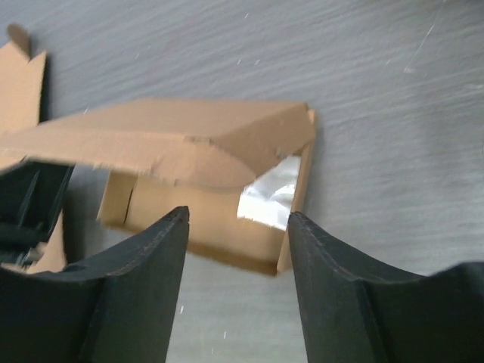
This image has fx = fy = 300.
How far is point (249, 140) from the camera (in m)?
0.168
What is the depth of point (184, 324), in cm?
27.7
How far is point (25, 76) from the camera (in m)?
0.470
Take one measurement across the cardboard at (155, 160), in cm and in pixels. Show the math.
Physical span ≈ 22.9 cm
Opposite edges: (20, 132), (305, 192)
Span in pixels = √((305 - 20)² + (192 - 132)²) = 291 px
